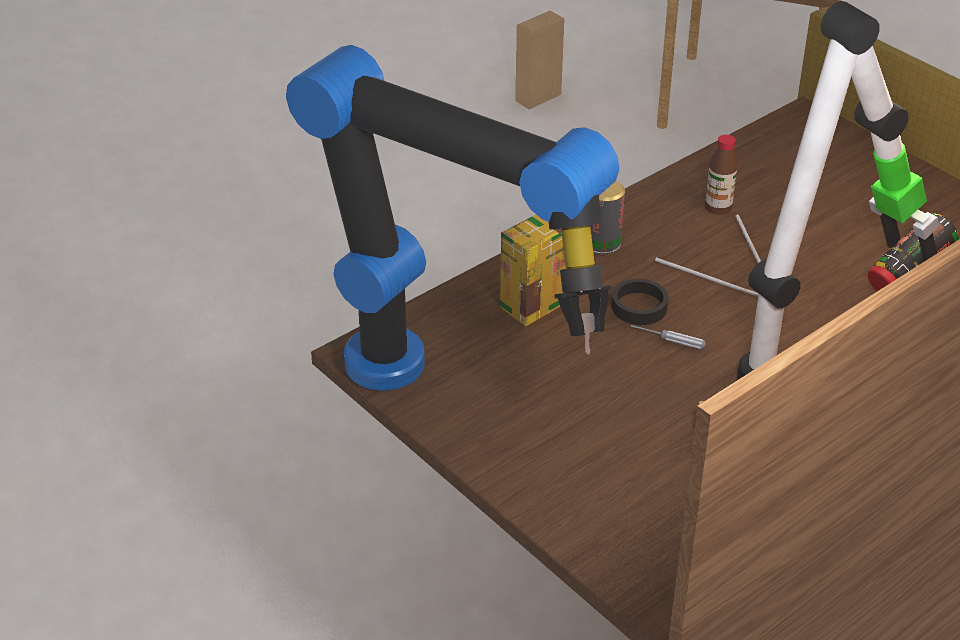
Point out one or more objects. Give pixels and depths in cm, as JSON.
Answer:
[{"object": "box", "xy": [531, 269], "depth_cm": 250.3}]

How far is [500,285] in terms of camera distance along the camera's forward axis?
2.577m

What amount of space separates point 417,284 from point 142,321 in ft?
2.115

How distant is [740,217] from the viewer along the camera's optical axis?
2804mm

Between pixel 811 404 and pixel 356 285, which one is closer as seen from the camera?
pixel 811 404

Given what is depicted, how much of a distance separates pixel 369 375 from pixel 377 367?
0.019 metres

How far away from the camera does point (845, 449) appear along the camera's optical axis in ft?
6.678

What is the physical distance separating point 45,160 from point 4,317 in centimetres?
64.4

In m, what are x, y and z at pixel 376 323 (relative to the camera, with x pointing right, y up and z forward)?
(-0.158, -0.005, 2.395)

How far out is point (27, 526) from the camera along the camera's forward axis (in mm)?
3139

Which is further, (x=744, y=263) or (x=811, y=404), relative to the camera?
(x=744, y=263)

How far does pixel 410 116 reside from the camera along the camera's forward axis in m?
2.162

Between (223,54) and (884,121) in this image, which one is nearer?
(884,121)

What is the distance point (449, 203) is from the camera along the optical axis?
156.92 inches

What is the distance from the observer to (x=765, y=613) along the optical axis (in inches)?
84.03

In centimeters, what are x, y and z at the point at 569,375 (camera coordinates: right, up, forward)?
(14.1, -8.7, 248.0)

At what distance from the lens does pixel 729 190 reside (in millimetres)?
2779

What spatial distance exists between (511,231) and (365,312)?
0.295 m
